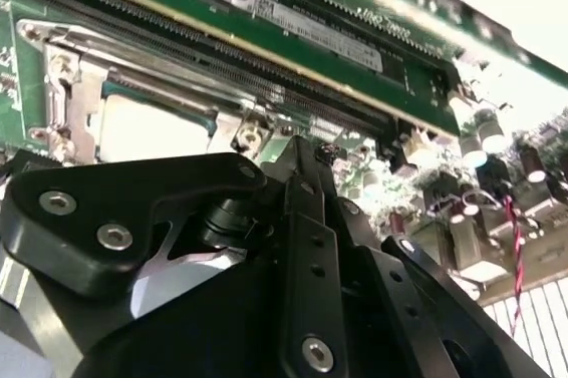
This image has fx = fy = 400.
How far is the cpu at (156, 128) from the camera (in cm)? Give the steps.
Real size: about 4.3 cm
Edges: (99, 128), (206, 128)
Size in the image = 206 - 99 = 107 px
Depth = focal length * real size / size in the image = 400 * 4.3 / 107 = 16.1 cm
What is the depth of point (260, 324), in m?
0.07
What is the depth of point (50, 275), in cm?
6.7
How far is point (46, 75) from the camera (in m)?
0.14
